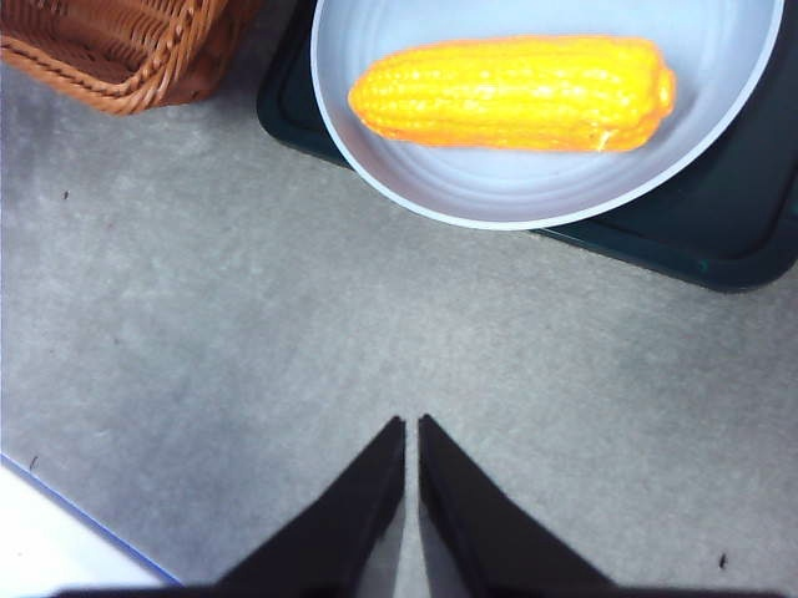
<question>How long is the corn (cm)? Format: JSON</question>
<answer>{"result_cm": 13.3}</answer>
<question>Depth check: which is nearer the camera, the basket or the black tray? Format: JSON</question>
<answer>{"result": "black tray"}</answer>
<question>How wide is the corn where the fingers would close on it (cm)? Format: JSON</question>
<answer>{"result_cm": 4.3}</answer>
